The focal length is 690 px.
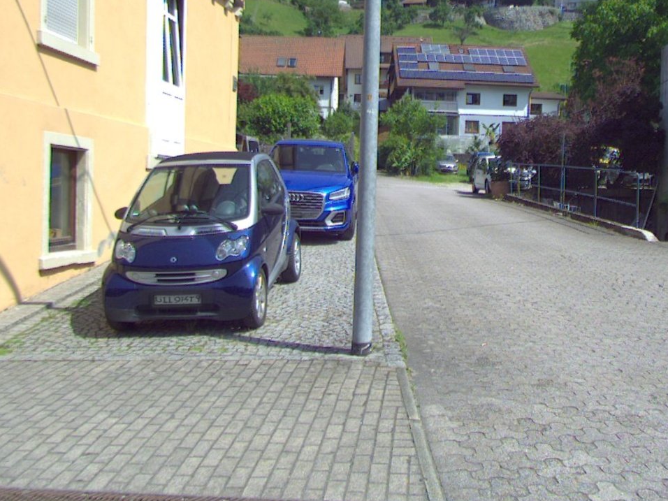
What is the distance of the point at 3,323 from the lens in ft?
22.9

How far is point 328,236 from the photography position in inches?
450

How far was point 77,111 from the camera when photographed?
28.0 ft

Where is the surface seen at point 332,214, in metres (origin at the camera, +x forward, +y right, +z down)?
(10.58, -0.02, -0.54)

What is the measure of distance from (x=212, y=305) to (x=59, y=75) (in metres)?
3.71

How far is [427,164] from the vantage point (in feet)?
142

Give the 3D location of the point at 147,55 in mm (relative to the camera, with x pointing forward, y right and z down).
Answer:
(10493, -2793, -2831)

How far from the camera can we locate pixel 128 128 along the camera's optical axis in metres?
9.81

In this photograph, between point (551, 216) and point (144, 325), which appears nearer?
point (144, 325)

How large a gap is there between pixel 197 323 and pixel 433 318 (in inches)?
88.8

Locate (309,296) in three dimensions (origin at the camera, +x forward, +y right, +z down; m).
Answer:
(7.48, -0.26, 0.47)

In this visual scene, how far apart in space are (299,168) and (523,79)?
65.6m

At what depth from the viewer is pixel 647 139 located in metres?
21.0

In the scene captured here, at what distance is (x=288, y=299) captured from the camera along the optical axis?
24.4 feet

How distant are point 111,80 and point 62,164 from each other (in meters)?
1.30

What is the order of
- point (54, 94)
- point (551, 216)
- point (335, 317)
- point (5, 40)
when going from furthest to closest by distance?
point (551, 216), point (54, 94), point (5, 40), point (335, 317)

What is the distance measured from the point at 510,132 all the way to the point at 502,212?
7793 millimetres

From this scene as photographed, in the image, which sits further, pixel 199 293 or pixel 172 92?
pixel 172 92

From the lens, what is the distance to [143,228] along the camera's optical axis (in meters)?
6.54

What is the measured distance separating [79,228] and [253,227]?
11.2ft

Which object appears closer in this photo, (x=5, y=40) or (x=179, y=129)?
(x=5, y=40)

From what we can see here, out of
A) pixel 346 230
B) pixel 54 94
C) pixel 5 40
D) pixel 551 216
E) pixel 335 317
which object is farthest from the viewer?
pixel 551 216

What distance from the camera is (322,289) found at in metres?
7.83
